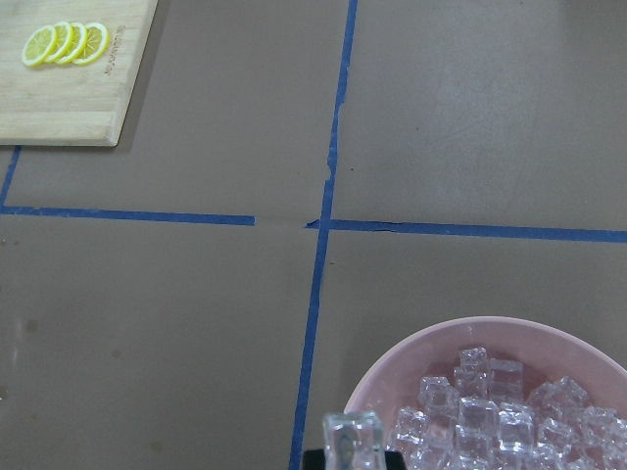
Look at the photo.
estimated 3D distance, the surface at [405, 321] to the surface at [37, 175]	458 mm
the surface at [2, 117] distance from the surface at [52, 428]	378 mm
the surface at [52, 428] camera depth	438 mm
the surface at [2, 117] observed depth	559 mm
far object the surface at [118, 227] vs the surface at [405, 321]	the surface at [118, 227]
